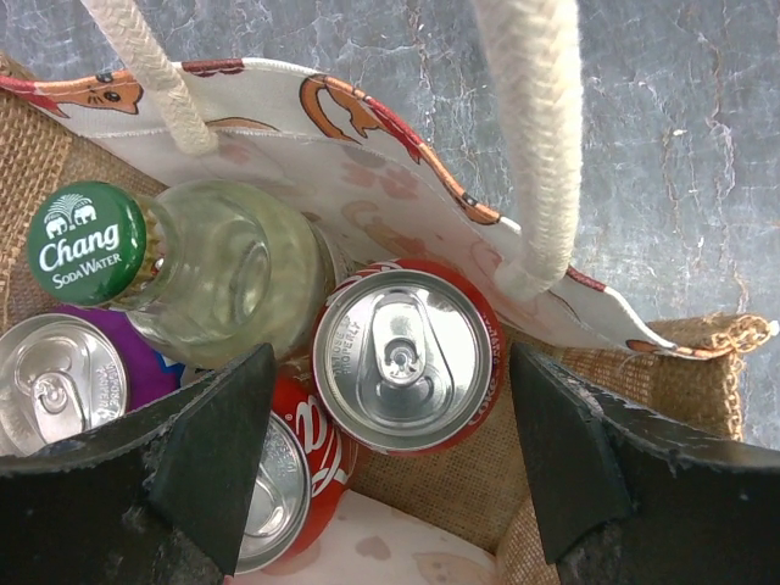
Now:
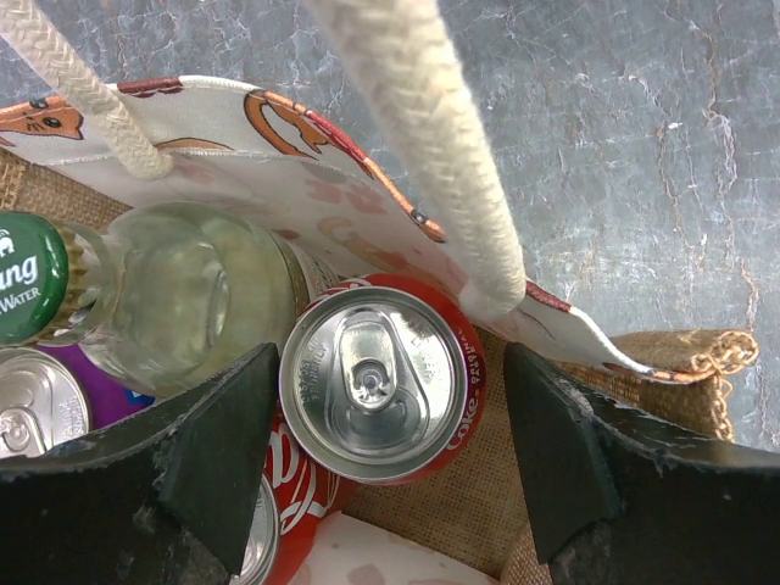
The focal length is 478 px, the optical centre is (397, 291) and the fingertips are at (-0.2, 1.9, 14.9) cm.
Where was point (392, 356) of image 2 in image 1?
[422, 336]
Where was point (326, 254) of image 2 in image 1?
[342, 238]
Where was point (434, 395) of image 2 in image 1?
[459, 374]
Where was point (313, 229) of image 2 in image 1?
[336, 213]
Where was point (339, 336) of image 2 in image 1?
[372, 315]
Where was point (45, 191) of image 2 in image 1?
[87, 164]
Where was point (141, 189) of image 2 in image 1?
[176, 166]
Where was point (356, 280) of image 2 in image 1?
[386, 264]
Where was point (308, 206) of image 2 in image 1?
[338, 189]
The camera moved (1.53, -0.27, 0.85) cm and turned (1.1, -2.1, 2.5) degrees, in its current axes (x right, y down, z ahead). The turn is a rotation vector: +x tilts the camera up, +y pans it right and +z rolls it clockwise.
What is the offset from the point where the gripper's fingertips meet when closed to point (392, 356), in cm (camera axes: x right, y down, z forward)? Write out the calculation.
Match in image 1: (422, 336)
Lens distortion: small
Without the rotation = (422, 336) rotated by (-1.1, 2.1, -2.5) degrees = (442, 344)
Shift in x = 442 − 392 = 50 px
Pixels from centre = 442 − 397 = 45 px
Depth = (focal length × move right − pixels from centre × move ahead) / shift = (478 × 1.53 − 45 × 0.85) / 50 = (731.34 − 38.25) / 50 = 693.09 / 50 = 13.9 cm
Right of the camera = (x − centre x) × depth / focal length = (392 − 397) × 13.9 / 478 = -0.1 cm
Down from the camera = (y − centre y) × depth / focal length = (356 − 291) × 13.9 / 478 = 1.9 cm
From the fingertips = (right, down, depth) − fingertips = (-0.1, 1.9, 13.9) − (-0.2, 1.9, 14.9) = (0.1, 0.0, -1.0) cm
Is that point where the fingertips would close? yes
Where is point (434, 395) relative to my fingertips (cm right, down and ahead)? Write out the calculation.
Match in image 1: (459, 374)
Lens distortion: small
Without the rotation = (459, 374) rotated by (-1.1, 2.1, -2.5) degrees = (481, 381)
Shift in x = 481 − 434 = 47 px
Pixels from centre = 481 − 397 = 84 px
Depth = (focal length × move right − pixels from centre × move ahead) / shift = (478 × 1.53 − 84 × 0.85) / 47 = (731.34 − 71.4) / 47 = 659.94 / 47 = 14.0 cm
Right of the camera = (x − centre x) × depth / focal length = (434 − 397) × 14.0 / 478 = 1.1 cm
Down from the camera = (y − centre y) × depth / focal length = (395 − 291) × 14.0 / 478 = 3.0 cm
From the fingertips = (right, down, depth) − fingertips = (1.1, 3.0, 14.0) − (-0.2, 1.9, 14.9) = (1.3, 1.1, -0.9) cm
Is that point where the fingertips would close? yes
